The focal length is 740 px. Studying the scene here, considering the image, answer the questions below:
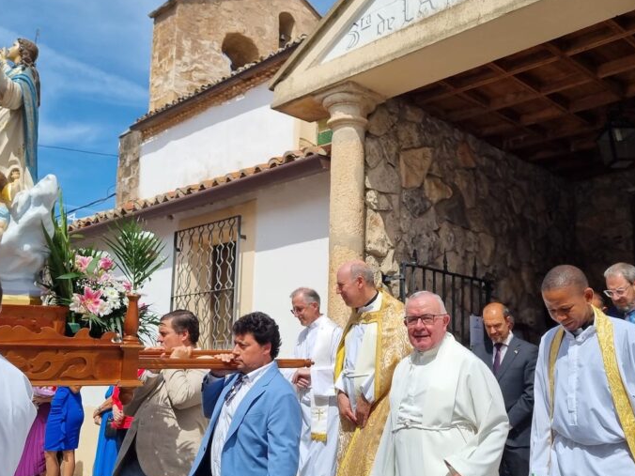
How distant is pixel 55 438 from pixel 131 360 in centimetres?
533

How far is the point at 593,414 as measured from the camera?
342 centimetres

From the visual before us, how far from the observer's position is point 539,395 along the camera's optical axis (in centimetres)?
383

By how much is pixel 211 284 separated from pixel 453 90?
4378 mm

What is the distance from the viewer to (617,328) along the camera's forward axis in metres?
3.55

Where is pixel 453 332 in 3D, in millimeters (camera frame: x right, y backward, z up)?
(1290, -6993, -902)

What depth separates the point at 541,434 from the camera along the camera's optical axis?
12.3 ft

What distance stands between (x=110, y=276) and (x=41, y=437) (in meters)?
5.34

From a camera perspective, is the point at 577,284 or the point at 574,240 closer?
the point at 577,284

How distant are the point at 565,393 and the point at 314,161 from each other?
4369mm

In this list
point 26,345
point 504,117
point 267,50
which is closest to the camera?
point 26,345

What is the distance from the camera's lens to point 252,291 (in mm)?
8419

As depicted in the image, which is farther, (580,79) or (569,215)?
(569,215)

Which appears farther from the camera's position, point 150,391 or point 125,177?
point 125,177

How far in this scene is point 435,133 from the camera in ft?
24.5

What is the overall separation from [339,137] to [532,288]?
325 cm

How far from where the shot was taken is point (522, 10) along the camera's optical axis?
520 centimetres

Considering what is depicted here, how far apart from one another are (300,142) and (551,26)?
6.29 m

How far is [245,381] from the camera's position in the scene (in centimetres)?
378

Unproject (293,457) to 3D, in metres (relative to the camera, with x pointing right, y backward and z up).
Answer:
(-0.11, -3.47, -1.04)

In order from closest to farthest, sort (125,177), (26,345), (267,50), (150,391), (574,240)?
1. (26,345)
2. (150,391)
3. (574,240)
4. (125,177)
5. (267,50)

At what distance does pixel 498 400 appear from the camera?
360 centimetres

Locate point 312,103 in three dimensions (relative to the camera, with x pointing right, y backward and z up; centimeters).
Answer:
(-5, -689, 126)
